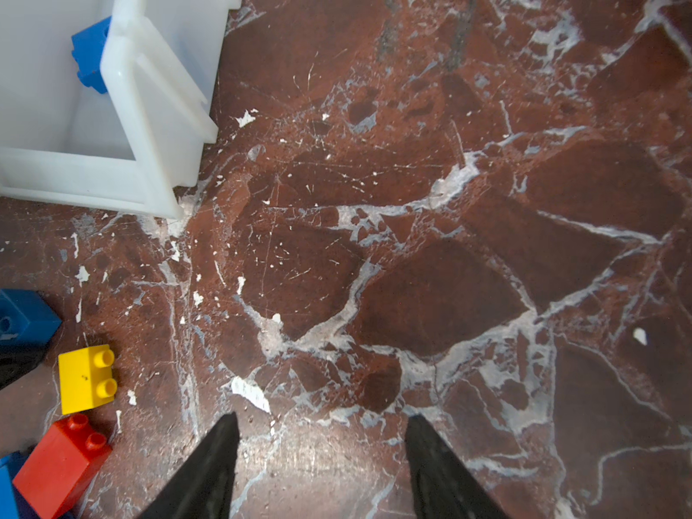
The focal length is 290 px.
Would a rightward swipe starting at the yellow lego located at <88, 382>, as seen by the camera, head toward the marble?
yes
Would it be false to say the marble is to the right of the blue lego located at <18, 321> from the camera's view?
no
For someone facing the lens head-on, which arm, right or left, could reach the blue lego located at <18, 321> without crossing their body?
right
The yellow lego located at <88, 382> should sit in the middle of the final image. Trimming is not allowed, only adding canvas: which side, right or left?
left
